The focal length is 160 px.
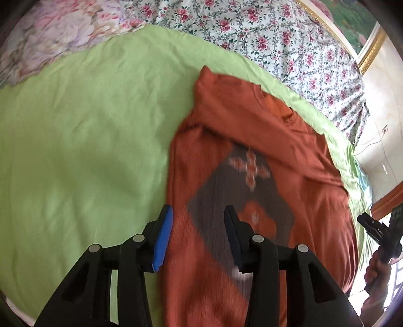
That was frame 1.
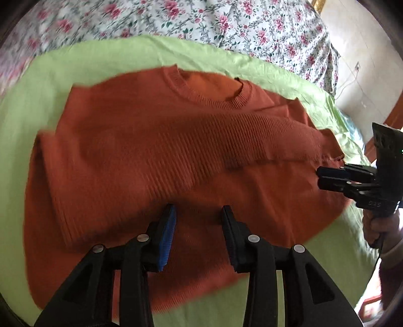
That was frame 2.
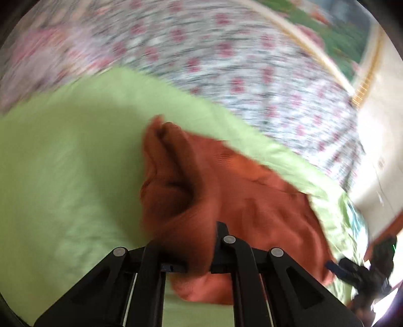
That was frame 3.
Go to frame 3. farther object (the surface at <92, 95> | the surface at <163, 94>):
the surface at <163, 94>
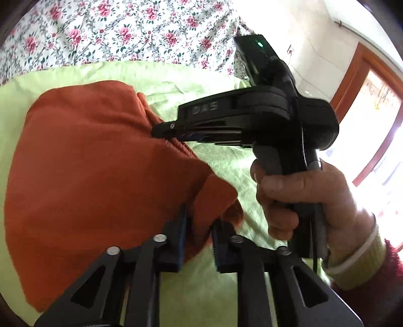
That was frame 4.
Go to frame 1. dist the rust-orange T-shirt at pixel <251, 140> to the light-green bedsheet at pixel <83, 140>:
243 millimetres
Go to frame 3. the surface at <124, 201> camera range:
204 millimetres
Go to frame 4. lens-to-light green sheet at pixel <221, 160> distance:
257 millimetres
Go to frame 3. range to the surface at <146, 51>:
383 millimetres
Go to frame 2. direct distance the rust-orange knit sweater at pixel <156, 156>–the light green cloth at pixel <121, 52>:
302 millimetres
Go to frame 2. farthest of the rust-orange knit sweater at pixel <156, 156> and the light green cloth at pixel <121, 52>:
the light green cloth
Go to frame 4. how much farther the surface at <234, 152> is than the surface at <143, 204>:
164 millimetres
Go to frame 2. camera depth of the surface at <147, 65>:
246 millimetres
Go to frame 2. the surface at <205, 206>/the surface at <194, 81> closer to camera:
the surface at <205, 206>
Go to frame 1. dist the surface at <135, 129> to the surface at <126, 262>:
170 millimetres
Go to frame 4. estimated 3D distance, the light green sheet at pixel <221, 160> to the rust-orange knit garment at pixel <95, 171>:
190 millimetres
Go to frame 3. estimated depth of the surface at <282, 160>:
495 millimetres
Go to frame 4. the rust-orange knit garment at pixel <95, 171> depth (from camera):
124 millimetres
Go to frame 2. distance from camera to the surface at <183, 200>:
122 millimetres
